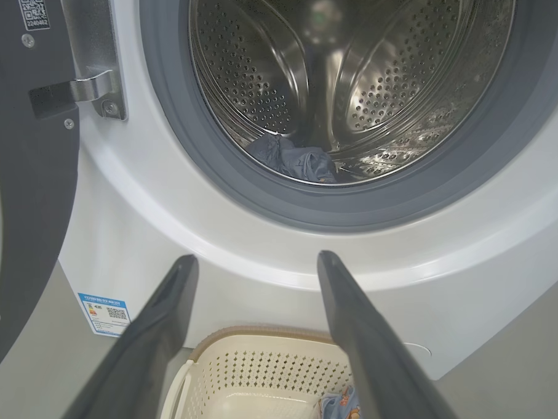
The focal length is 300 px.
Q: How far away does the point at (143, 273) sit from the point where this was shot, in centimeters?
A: ~35.4 centimeters
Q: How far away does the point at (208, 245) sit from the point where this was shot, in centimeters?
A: ~33.7 centimeters
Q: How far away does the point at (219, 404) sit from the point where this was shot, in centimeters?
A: ~43.9 centimeters
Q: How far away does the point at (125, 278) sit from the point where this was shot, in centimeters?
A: ~36.0 centimeters
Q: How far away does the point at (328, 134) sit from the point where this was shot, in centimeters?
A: ~57.9 centimeters
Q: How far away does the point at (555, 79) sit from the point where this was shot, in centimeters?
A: ~22.5 centimeters
